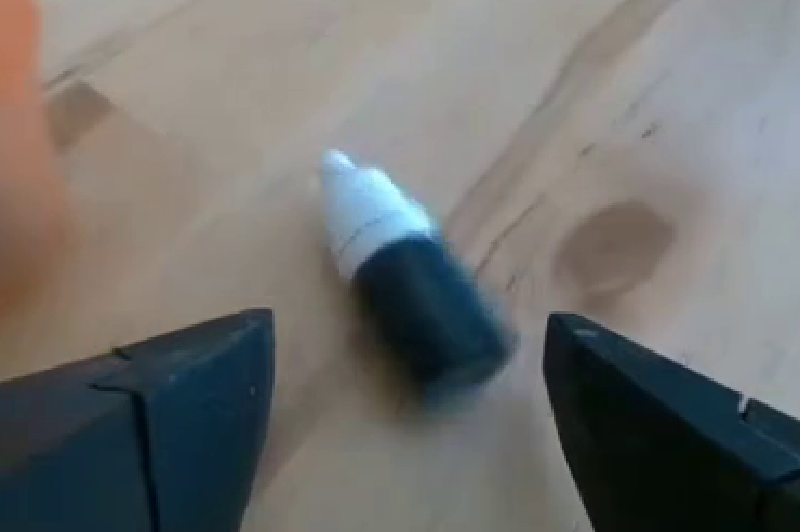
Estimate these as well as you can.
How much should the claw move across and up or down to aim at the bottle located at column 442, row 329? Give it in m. Right: 0.003 meters, up: 0.001 meters.
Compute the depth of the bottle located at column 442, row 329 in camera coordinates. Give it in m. 0.110 meters.
